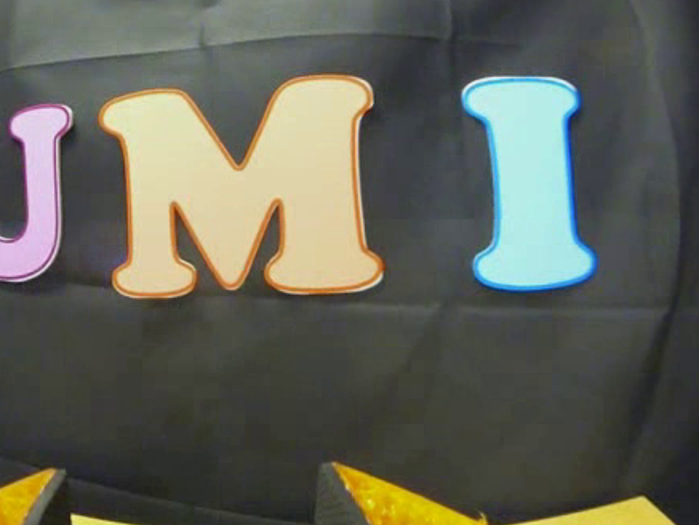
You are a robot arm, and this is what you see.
Input: Depth to the point at <3, 378>, please.
Output: 65.5 cm or so.
Input: Can you measure the point at <520, 47> to the point at <24, 351>?
Output: My estimate is 87.8 cm.
Input: Tell me how far it is between the point at <3, 378> and the point at <3, 100>.
Output: Close to 50.8 cm.
Input: Need depth of the point at <520, 47> from the camera.
Output: It's about 66.9 cm away.
Input: Depth reading at the point at <130, 56>?
Output: About 66.9 cm.
Input: If I'm looking through this camera, how far away is the point at <576, 384>?
Output: It's roughly 65.6 cm from the lens.
